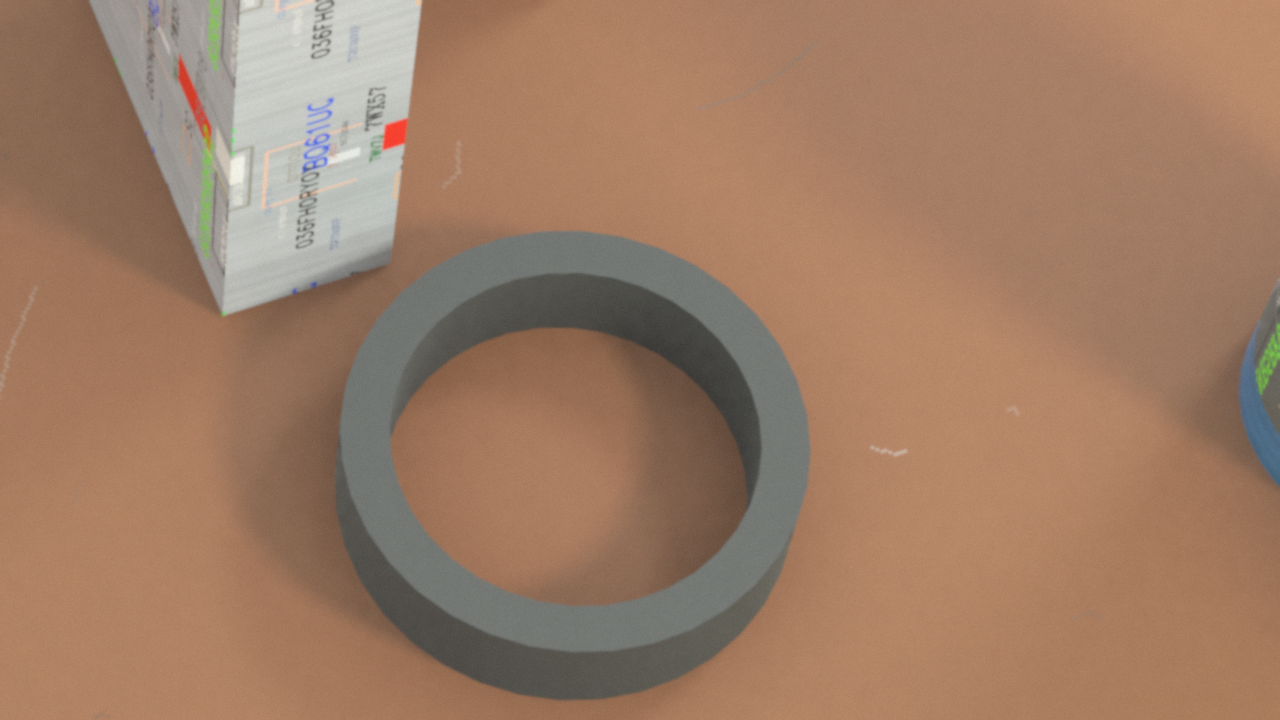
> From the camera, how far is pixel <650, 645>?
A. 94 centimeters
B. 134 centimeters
A
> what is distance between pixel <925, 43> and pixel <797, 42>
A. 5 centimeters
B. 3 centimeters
B
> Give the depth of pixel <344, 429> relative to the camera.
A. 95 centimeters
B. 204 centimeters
A
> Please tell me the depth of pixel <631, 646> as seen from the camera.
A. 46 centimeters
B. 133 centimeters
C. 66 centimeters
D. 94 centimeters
D
